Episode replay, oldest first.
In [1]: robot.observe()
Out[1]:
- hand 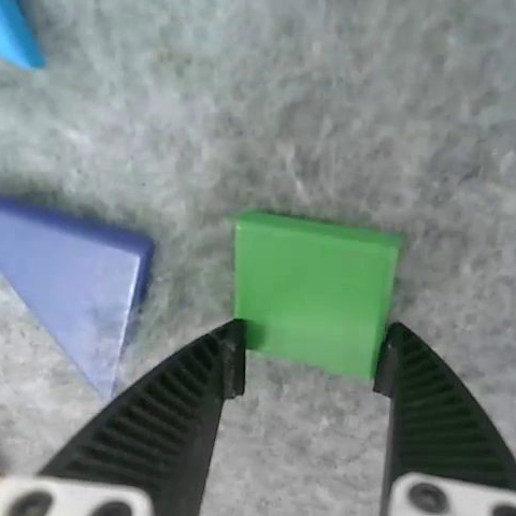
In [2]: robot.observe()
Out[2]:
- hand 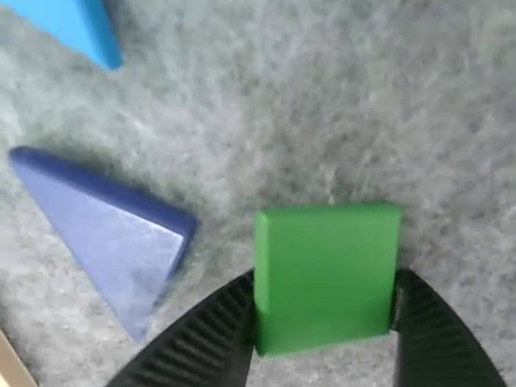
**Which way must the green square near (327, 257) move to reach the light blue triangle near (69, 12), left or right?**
left

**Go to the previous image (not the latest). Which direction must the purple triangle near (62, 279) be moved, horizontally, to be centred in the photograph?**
right

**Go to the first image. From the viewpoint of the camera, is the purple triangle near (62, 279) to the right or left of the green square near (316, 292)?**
left

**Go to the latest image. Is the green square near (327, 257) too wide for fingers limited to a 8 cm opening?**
no

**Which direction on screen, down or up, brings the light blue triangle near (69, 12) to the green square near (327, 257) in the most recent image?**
down

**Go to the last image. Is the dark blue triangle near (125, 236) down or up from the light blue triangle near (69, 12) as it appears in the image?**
down

